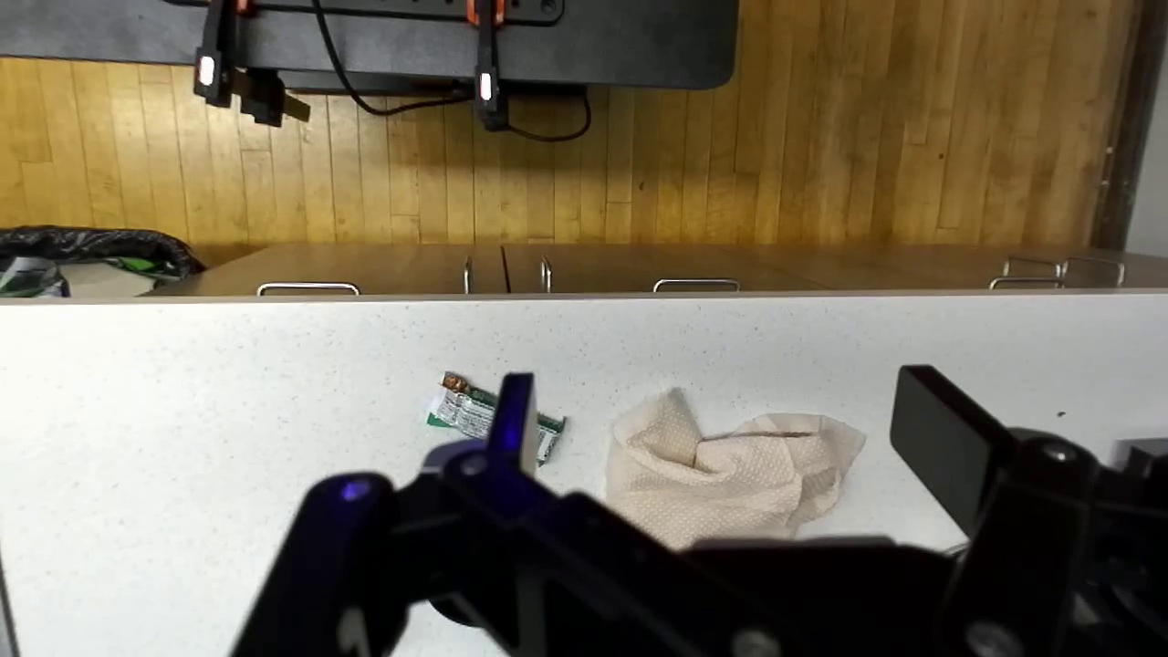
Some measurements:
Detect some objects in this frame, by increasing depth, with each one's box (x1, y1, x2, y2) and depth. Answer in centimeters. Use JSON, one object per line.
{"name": "beige cloth", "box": [607, 390, 865, 549], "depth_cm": 67.9}
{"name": "black trash bag", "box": [0, 225, 206, 278], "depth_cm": 100.3}

